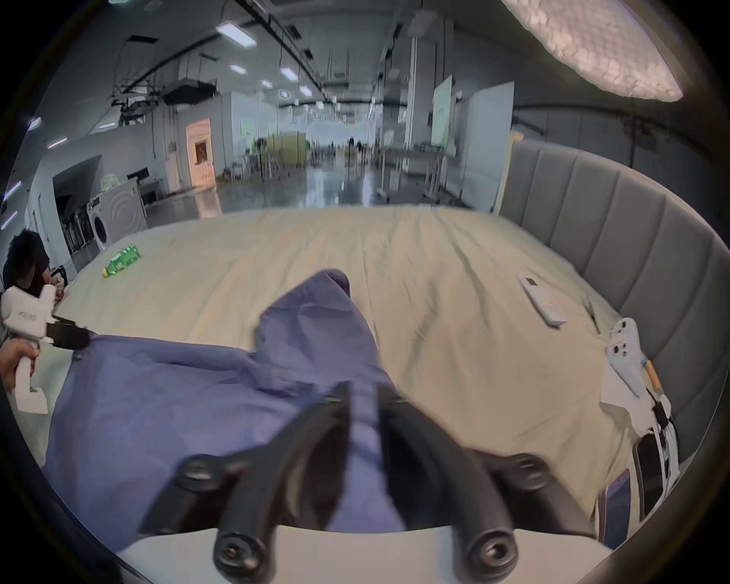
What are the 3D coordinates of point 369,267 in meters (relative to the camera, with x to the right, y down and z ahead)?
(0.008, -0.046, 0.396)

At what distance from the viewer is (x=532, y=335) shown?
0.856 feet

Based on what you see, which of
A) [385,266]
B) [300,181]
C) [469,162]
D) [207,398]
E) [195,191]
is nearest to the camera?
[207,398]

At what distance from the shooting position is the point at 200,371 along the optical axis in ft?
0.601

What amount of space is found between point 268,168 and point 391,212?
529.9 centimetres

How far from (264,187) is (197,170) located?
3.690 meters

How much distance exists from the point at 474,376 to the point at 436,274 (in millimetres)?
209

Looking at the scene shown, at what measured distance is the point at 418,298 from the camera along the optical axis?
32.5cm

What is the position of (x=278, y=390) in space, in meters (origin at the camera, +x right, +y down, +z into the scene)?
(-0.083, 0.093, 0.181)

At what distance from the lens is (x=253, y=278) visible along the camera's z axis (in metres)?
0.357

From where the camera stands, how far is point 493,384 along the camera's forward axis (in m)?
0.205

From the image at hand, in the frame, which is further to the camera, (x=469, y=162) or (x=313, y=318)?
(x=469, y=162)

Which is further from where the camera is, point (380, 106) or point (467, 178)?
point (380, 106)

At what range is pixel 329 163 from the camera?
562.8 cm

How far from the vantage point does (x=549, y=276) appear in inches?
15.60

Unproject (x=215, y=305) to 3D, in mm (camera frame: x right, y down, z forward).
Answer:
(-241, 22, 293)

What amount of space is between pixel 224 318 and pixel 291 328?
0.128 m

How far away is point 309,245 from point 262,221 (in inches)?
11.04

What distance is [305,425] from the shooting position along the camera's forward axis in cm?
7.0

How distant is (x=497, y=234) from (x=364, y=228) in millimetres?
418

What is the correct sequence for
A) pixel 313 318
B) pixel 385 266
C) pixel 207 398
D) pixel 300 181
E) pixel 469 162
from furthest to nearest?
pixel 300 181, pixel 469 162, pixel 385 266, pixel 313 318, pixel 207 398

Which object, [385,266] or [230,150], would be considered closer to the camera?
[385,266]

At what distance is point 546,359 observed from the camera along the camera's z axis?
0.740 feet
